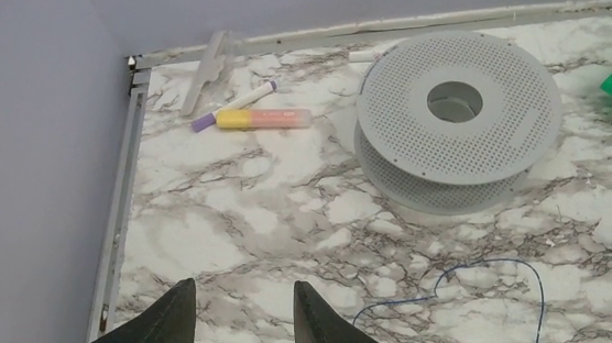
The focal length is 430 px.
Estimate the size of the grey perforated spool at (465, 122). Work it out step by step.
Actual size ≈ 19.0 cm
Endpoints: (358, 117), (558, 128)
Size in pixels = √((558 - 358)² + (128 - 117)²) = 200 px
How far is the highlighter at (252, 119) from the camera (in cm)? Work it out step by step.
Actual size ≈ 11.8 cm
Endpoints: (216, 119), (310, 119)
Size in pixels = 310 - 216 = 94 px
Depth = focal length × actual size / size in pixels = 430 × 11.8 / 94 = 54.0 cm
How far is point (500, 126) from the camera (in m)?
0.421
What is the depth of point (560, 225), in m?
0.439
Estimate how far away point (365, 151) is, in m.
0.506
